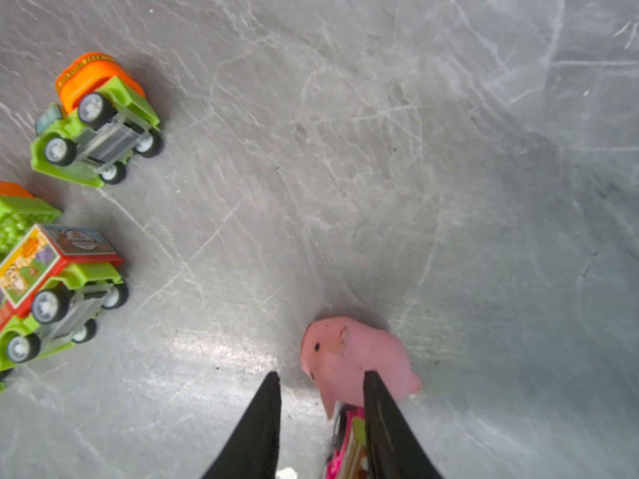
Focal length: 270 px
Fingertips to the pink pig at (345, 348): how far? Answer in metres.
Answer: 0.017 m.
